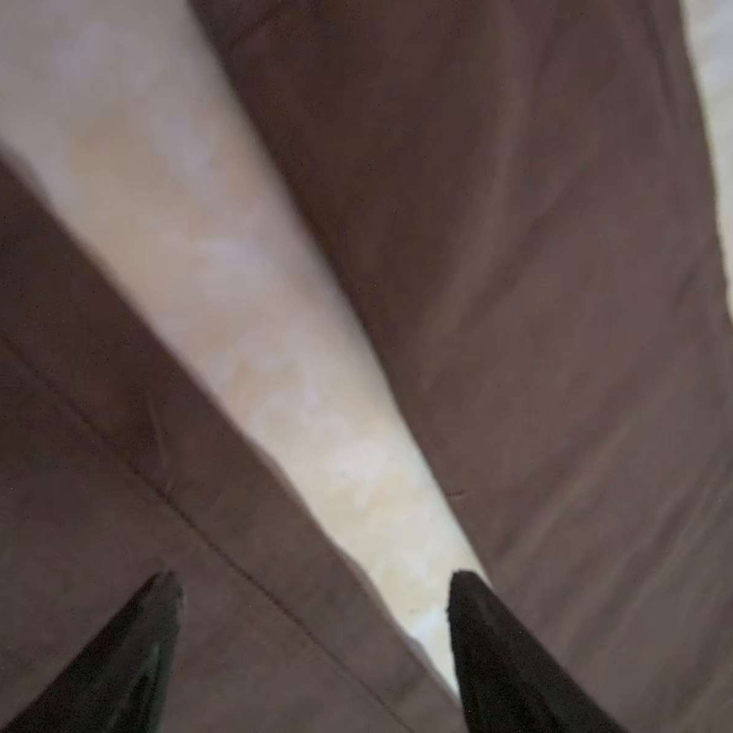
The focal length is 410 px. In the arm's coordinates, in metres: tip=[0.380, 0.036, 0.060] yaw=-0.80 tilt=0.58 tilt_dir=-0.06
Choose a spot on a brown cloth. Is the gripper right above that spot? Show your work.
Brown cloth: pixel (485, 135)
Spot straight below the gripper: (249, 511)
Offset right in the image ≈ 0.095 m
Offset up in the image ≈ 0.127 m
Image right, in the arm's axes = (cos(yaw), sin(yaw)) = (cos(-0.80), sin(-0.80)) = (0.697, -0.717)
Image up, in the arm's axes = (-sin(yaw), cos(yaw)) = (0.717, 0.697)
Move = offset right × image right + offset up × image up = 0.095 × (0.697, -0.717) + 0.127 × (0.717, 0.697) = (0.157, 0.020) m
Target = tip + move = (0.380, 0.036) + (0.157, 0.020) = (0.537, 0.056) m
Length of the move = √(0.157² + 0.020²) = 0.158 m
Lined up (within 0.02 m)? 0.158 ≥ 0.02, so no
